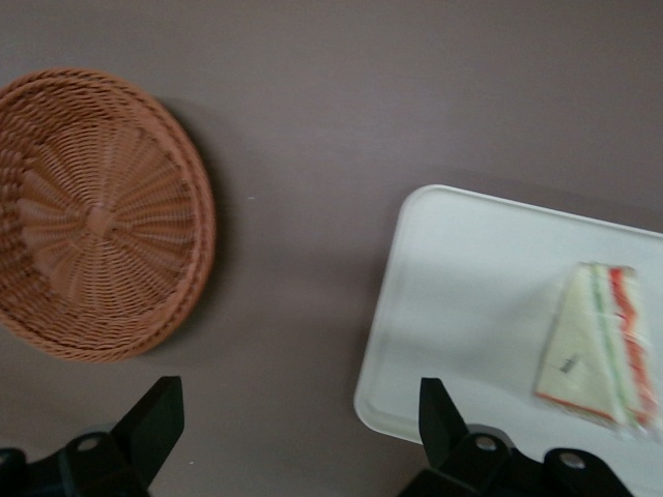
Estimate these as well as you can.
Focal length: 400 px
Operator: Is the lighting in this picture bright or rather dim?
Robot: The lighting is rather dim.
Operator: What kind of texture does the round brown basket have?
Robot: A woven wicker texture
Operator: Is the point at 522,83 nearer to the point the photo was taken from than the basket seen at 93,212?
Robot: Yep.
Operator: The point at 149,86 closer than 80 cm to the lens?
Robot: Yep.
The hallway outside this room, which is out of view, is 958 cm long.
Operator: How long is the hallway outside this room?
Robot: The hallway is 958 cm long.
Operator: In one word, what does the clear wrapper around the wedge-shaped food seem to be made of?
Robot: Plastic
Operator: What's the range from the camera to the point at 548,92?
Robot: About 36.4 cm.
